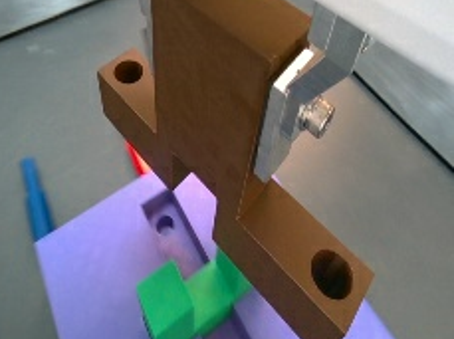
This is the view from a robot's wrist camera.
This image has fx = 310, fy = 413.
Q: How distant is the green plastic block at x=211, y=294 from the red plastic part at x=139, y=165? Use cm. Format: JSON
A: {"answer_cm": 16.4}
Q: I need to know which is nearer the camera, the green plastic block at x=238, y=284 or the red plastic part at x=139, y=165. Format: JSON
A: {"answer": "green plastic block"}
